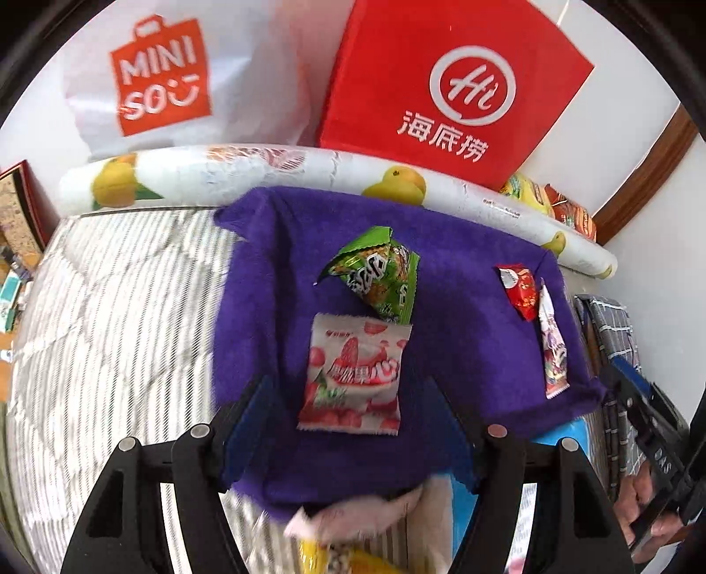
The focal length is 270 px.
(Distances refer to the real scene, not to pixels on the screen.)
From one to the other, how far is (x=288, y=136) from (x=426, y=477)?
29.0 centimetres

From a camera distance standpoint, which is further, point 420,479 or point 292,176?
point 292,176

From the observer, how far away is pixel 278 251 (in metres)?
0.179

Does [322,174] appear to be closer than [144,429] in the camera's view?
No

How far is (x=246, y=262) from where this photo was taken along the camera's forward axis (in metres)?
0.155

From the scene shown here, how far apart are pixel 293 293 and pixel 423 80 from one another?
209 millimetres

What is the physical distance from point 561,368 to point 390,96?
31.1 cm

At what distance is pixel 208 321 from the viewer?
171mm

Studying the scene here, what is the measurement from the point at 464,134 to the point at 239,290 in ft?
0.806

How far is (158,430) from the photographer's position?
128mm

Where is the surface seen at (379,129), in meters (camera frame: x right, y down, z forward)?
(0.029, -0.164, 0.212)

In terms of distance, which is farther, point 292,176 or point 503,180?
point 503,180

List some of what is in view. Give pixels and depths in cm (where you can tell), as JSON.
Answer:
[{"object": "white Miniso bag", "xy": [176, 84]}, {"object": "green triangular packet", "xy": [379, 276], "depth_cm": 16.9}, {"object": "purple towel", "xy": [463, 318], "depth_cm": 22.7}, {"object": "pink-and-white lychee jelly pouch", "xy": [353, 375], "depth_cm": 15.6}]

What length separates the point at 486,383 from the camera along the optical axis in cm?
20.4

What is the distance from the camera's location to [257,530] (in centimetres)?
11.7

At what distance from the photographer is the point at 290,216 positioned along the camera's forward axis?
0.198 m

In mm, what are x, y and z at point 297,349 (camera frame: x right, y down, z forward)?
(-33, 28, 173)

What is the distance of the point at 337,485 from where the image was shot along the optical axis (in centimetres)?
11.4
